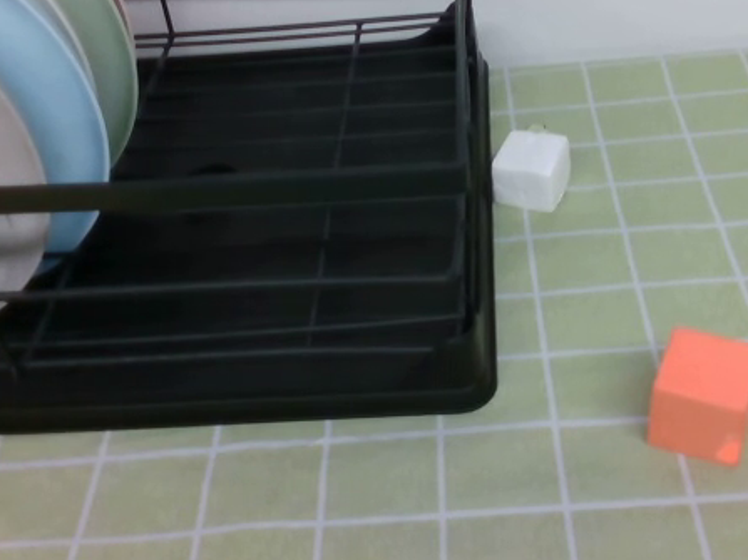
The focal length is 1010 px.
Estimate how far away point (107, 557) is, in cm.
42.4
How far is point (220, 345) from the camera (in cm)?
49.1
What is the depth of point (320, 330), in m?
0.464
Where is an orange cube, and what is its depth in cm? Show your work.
Pixel: (707, 393)
Edge pixels: (689, 457), (716, 336)
Apparent span = √((716 - 689)² + (457 - 336)²) = 124 px
Actual span ≈ 5.3 cm
Depth = focal length · actual span / apparent span = 1010 · 5.3 / 124 = 43.2 cm
